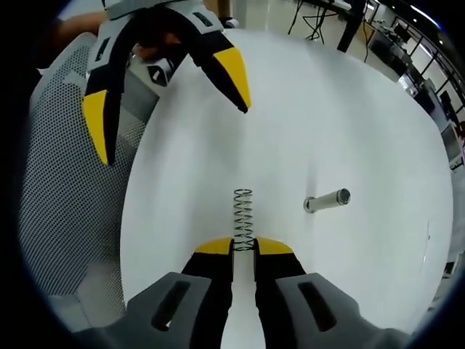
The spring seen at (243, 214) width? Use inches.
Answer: 0.7
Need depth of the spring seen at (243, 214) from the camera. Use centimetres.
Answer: 14.0
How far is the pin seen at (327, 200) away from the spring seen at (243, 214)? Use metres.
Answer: 0.075
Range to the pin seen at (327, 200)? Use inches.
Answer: 4.0
